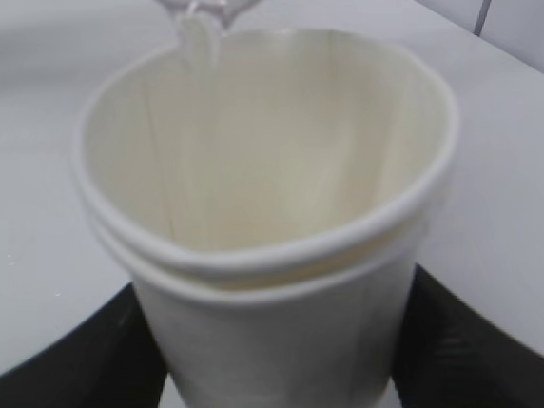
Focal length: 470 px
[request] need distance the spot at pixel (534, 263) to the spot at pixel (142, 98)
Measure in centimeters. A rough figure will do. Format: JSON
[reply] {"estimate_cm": 19}
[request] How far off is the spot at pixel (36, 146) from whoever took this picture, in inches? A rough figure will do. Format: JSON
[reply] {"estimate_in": 11}
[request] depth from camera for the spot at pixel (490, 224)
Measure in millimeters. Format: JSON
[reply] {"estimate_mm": 226}
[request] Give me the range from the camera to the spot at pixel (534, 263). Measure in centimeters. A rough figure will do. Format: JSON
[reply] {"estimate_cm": 21}
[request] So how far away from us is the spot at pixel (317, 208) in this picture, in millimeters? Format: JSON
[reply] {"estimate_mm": 134}
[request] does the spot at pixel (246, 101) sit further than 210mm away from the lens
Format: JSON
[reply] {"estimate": false}
